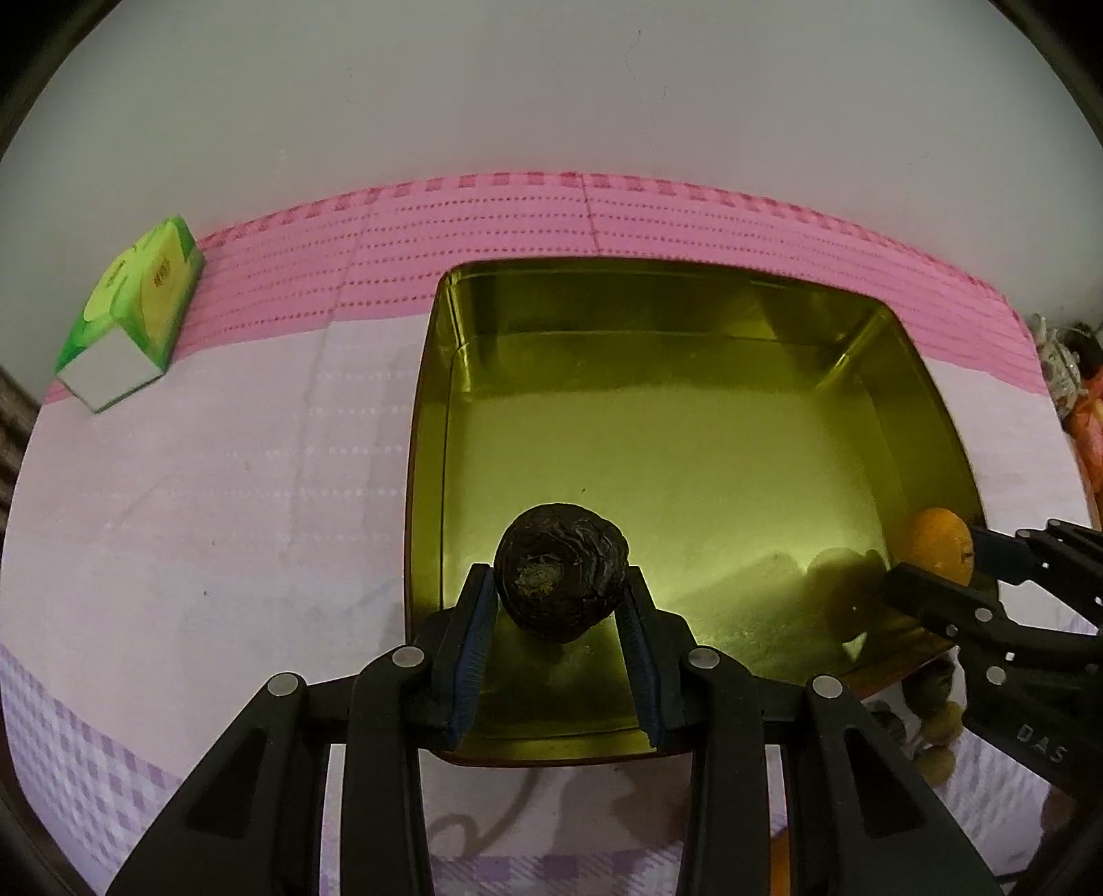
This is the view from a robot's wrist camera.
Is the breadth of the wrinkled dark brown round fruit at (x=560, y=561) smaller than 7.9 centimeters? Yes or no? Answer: Yes
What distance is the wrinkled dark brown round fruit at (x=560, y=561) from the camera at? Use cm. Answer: 10.9
